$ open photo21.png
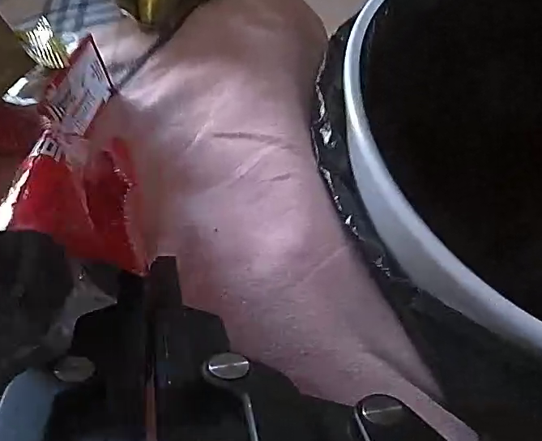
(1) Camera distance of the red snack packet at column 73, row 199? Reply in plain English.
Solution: Roughly 10.1 cm.
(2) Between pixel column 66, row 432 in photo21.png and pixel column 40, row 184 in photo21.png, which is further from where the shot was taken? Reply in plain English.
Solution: It would be pixel column 40, row 184 in photo21.png.
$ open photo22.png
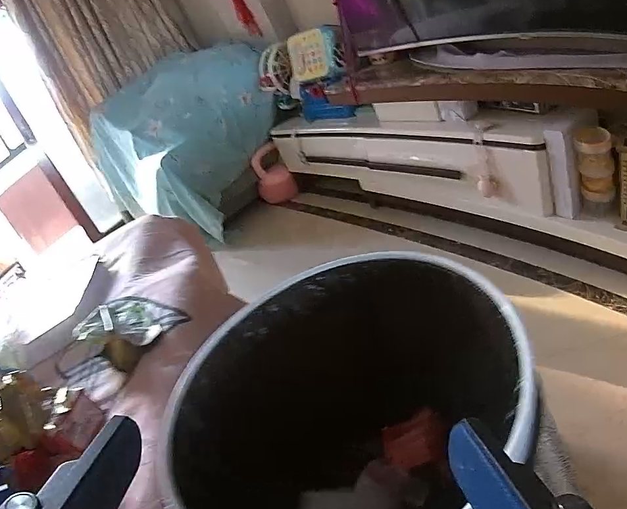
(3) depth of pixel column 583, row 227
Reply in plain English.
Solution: 77.0 cm, roughly.
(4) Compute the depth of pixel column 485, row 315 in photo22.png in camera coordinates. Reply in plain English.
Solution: Its depth is about 20.3 cm.
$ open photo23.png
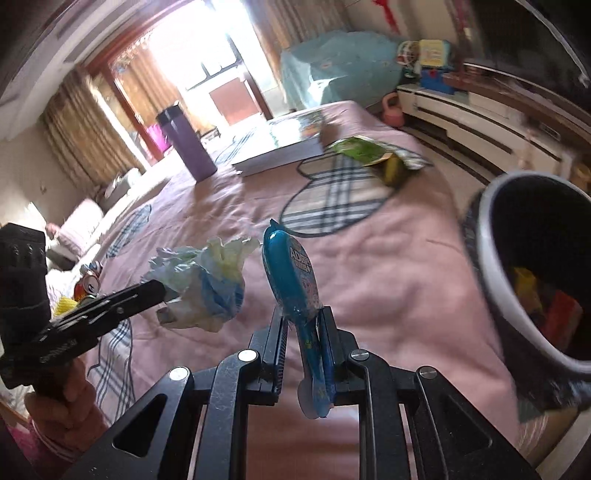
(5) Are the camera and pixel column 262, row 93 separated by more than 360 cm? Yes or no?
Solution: no
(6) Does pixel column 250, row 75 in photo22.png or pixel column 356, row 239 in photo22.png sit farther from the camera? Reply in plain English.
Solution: Pixel column 250, row 75 in photo22.png lies farther out.
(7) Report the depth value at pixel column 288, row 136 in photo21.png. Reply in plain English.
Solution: Approximately 16.9 cm.
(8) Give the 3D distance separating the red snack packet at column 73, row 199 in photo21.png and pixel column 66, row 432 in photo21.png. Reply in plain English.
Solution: It comes to 5.2 cm.
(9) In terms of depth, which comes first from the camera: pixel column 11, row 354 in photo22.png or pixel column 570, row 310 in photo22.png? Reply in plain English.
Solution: Going with pixel column 11, row 354 in photo22.png.
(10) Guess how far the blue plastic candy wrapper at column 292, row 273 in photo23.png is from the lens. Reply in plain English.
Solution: Maybe 10.3 cm.
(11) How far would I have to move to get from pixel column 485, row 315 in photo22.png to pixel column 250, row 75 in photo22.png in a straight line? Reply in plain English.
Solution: I'd say 165.7 cm.
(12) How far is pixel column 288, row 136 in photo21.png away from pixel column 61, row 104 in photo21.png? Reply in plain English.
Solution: roughly 8.9 cm
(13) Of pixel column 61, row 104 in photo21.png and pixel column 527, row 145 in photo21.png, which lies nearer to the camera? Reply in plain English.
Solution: I'd say pixel column 61, row 104 in photo21.png.
